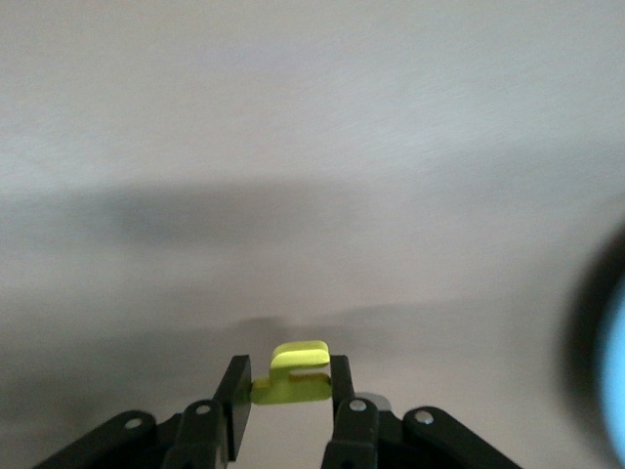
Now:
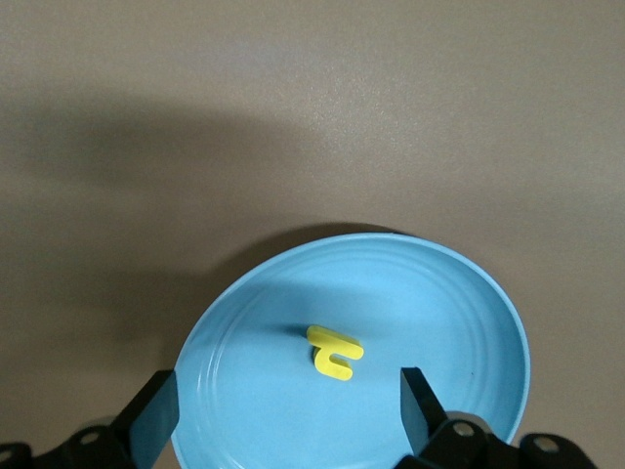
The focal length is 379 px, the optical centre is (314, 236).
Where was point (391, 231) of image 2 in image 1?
out of view
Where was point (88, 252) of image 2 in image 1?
[481, 263]
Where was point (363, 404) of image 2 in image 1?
out of view
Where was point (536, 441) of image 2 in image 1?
on the gripper
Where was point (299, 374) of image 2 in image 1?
out of view
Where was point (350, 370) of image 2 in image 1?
out of view
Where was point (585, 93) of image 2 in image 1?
out of view
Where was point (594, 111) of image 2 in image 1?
out of view
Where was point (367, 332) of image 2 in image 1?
out of view
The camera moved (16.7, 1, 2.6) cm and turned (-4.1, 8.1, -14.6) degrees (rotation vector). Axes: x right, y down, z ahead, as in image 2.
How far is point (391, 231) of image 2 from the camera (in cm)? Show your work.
In image 1: out of view, so can't triangulate
Depth by eye ≈ 20.2 cm
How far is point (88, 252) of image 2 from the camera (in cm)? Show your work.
In image 1: (481, 263)
Lens distortion: small
Corrected for the turn = (481, 263) rotated by (4.1, -8.1, 14.6) degrees = (412, 268)
Disparity in x = 412 - 88 = 324 px
Pixels from centre = 412 - 314 = 98 px
Depth = (focal length × move right - pixels from centre × move ahead) / disparity = (379 × 16.7 - 98 × 2.6) / 324 = (6329.3 - 254.8) / 324 = 6074.5 / 324 = 18.7 cm
